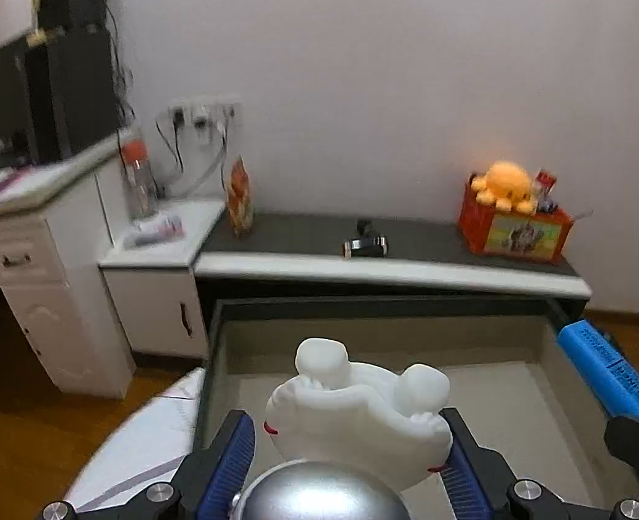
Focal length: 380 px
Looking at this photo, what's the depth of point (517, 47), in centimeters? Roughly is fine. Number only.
94

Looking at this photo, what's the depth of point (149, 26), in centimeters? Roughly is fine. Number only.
95

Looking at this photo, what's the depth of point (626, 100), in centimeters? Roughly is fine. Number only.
95

